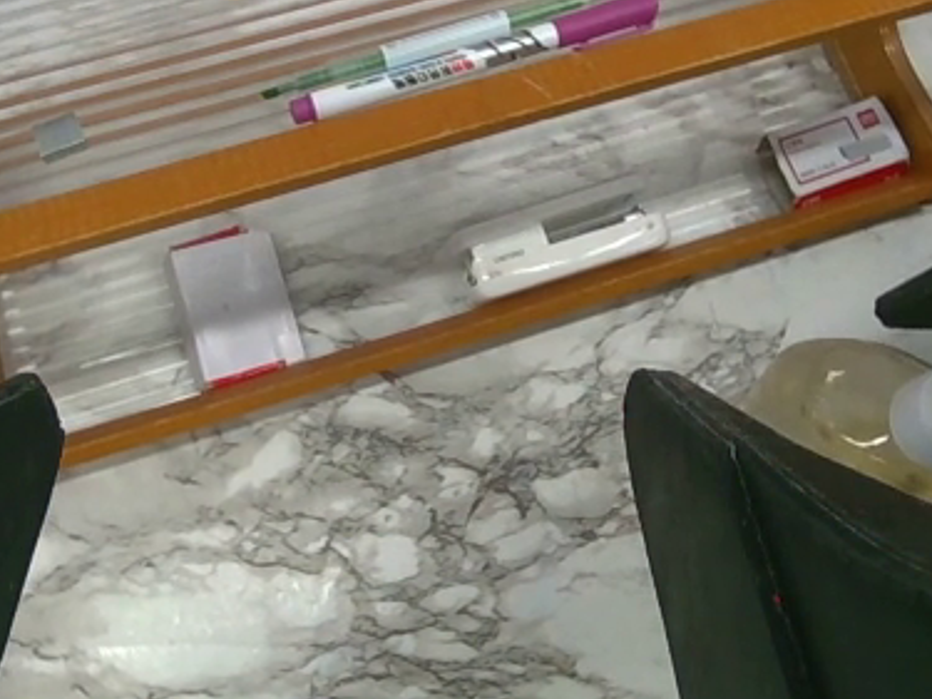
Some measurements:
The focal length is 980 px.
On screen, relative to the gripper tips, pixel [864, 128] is higher.
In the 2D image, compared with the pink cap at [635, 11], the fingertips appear lower.
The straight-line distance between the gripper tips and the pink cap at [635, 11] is 0.257 meters.
